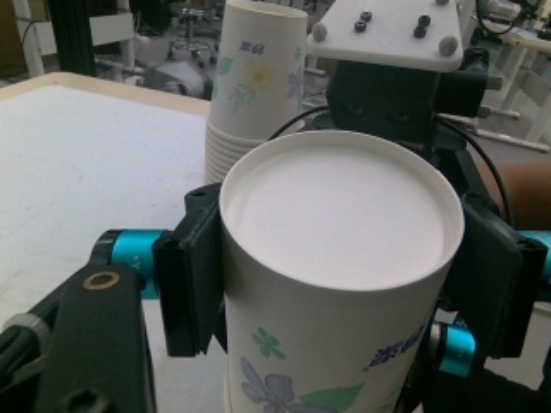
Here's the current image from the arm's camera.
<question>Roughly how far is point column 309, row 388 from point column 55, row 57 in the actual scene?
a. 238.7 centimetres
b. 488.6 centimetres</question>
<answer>a</answer>
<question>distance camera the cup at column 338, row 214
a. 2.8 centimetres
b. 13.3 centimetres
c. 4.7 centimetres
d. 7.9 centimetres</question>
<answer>d</answer>
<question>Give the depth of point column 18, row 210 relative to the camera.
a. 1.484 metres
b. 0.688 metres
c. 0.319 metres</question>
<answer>c</answer>
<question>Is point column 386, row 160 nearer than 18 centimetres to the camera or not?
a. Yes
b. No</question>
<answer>a</answer>
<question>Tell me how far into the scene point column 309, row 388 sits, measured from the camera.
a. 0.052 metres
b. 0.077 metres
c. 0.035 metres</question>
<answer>b</answer>
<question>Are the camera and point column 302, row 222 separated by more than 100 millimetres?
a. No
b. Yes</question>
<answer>a</answer>
